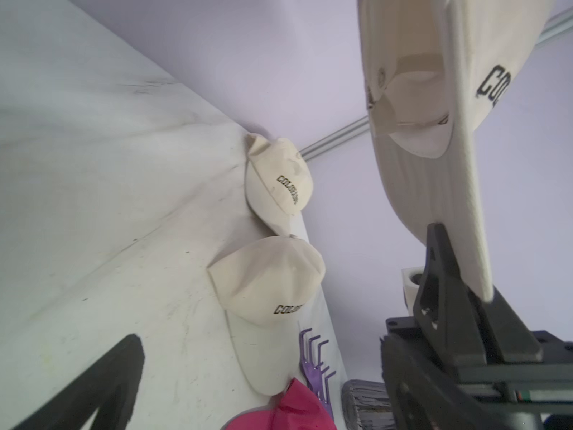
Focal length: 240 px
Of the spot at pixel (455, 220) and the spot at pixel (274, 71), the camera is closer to the spot at pixel (455, 220).
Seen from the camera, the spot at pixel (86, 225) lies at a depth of 18.9 cm.
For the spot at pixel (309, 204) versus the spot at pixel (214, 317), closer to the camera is the spot at pixel (214, 317).
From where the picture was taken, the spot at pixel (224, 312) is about 30.2 cm away.
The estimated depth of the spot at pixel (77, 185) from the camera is 19.1 cm.
